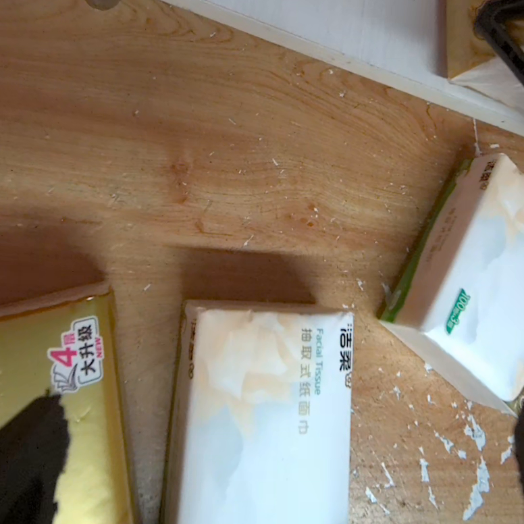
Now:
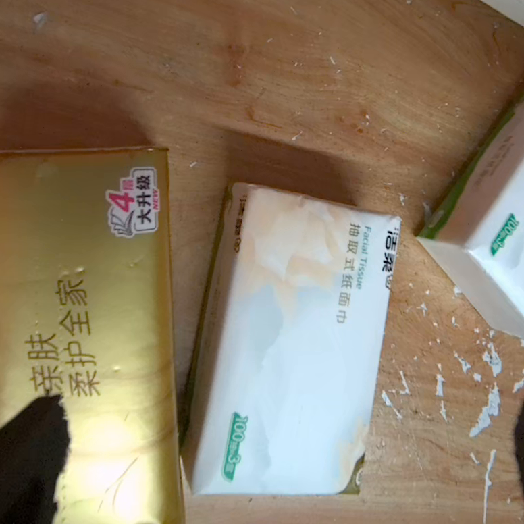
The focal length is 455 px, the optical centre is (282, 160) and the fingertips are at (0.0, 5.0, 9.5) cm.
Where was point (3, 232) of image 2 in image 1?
out of view
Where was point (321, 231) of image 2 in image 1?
[273, 342]
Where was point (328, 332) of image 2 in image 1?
[291, 445]
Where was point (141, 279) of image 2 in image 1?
[90, 433]
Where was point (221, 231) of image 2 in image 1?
[180, 352]
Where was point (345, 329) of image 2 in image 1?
[308, 439]
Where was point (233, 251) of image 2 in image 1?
[188, 377]
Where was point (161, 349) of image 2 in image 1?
[116, 502]
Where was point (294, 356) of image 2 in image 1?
[258, 478]
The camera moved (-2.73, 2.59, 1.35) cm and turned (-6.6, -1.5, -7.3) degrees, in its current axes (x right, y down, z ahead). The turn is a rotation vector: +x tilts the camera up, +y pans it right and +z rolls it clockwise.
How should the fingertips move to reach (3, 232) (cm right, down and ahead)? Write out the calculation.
In image 1: out of view, so can't triangulate
Depth by eye ≈ 16.2 cm
Right of the camera ≈ -10.0 cm
Down from the camera ≈ 2.4 cm
Offset = (right, down, depth) - fingertips = (-10.0, 2.4, 16.2) - (0.0, 5.0, 9.5) = (-10.0, -2.6, 6.7) cm
Between the fingers? no
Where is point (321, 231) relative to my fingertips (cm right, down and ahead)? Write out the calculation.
In image 1: (273, 342)
Lens distortion: small
Without the rotation = (273, 342) rotated by (6.6, 1.5, 7.3) degrees = (266, 282)
Disparity in x = 266 - 321 = -55 px
Pixels from centre = 266 - 282 = -16 px
Depth = (focal length · move right - pixels from centre · move ahead) / disparity = (455 · (-2.73) - (-16) · 1.35) / (-55) = (-1242.15 - (-21.6)) / (-55) = -1220.55 / (-55) = 22.2 cm
Right of the camera ≈ 1.9 cm
Down from the camera ≈ 3.2 cm
Offset = (right, down, depth) - fingertips = (1.9, 3.2, 22.2) - (0.0, 5.0, 9.5) = (1.9, -1.8, 12.7) cm
Between the fingers? no
